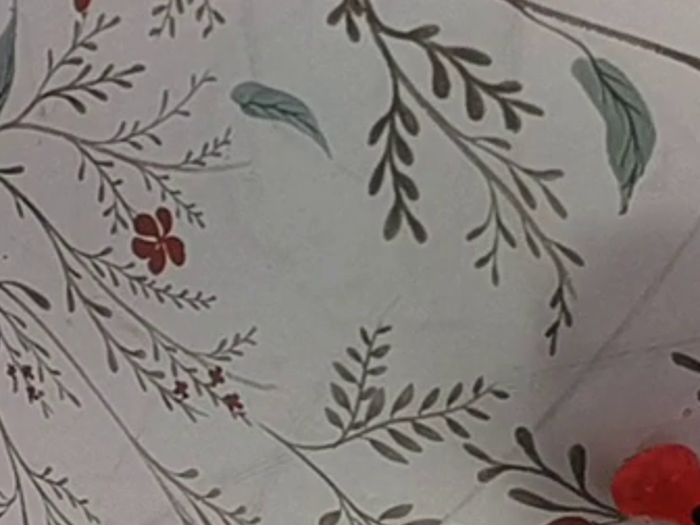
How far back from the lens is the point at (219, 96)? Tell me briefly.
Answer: Measured from the camera, the point at (219, 96) is 141 millimetres away.
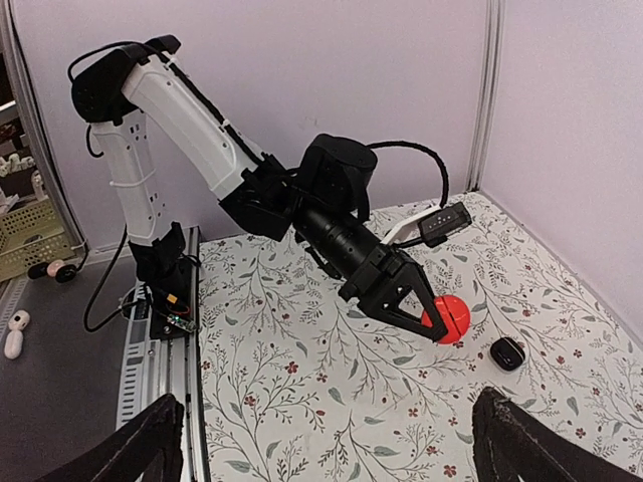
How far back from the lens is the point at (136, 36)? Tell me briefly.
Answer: Measured from the camera, the point at (136, 36) is 490 millimetres away.
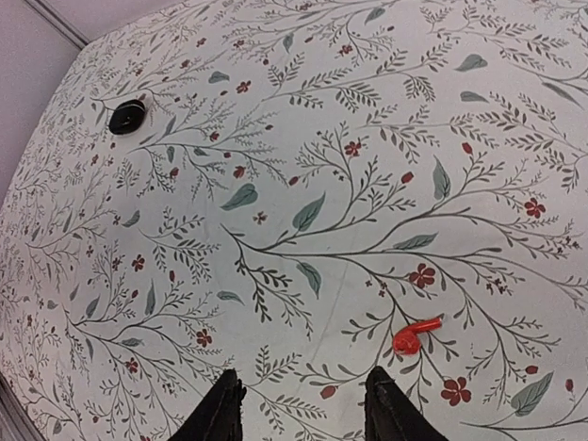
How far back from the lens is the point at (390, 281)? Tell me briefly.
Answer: Measured from the camera, the point at (390, 281) is 193 millimetres away.
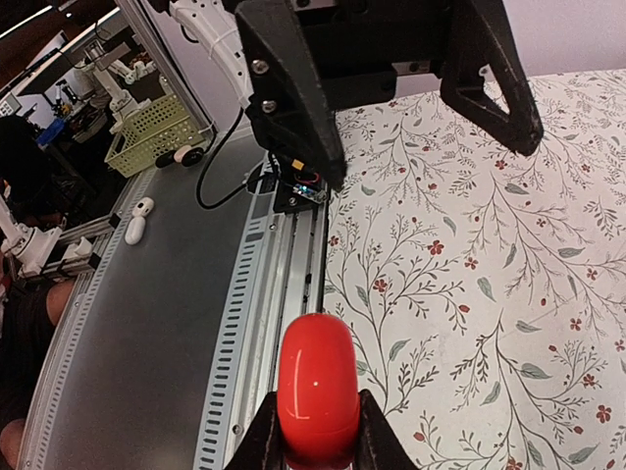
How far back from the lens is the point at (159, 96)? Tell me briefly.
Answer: Measured from the camera, the point at (159, 96) is 1116 millimetres away.
